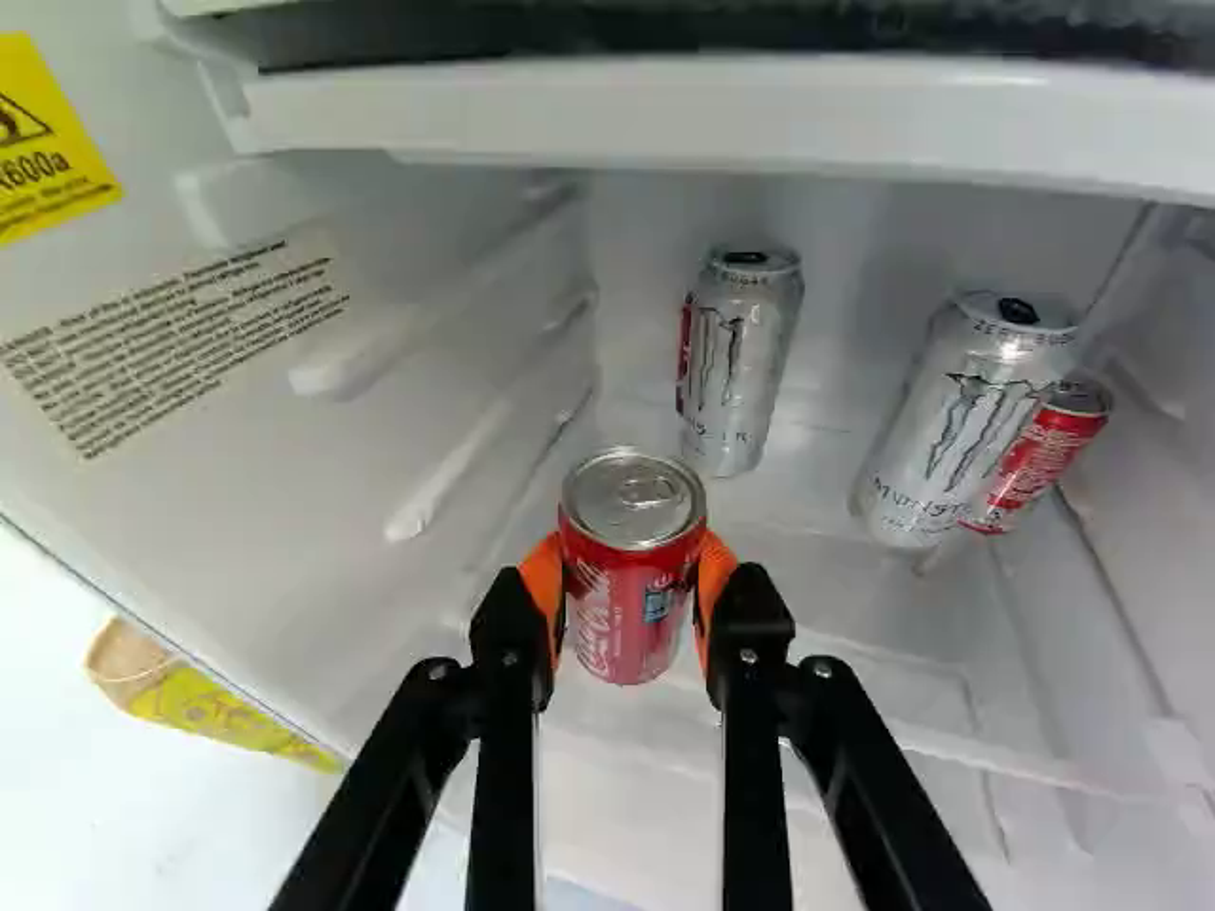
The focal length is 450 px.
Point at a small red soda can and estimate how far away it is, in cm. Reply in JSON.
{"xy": [631, 572], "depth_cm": 14.8}
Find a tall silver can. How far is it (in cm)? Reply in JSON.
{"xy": [739, 367], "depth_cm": 27.7}
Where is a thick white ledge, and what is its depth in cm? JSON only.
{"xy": [760, 118], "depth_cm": 9.0}
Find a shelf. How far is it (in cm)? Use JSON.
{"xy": [893, 693], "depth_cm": 37.9}
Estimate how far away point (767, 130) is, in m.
0.091
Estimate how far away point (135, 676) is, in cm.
39.0
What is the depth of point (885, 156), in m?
0.090
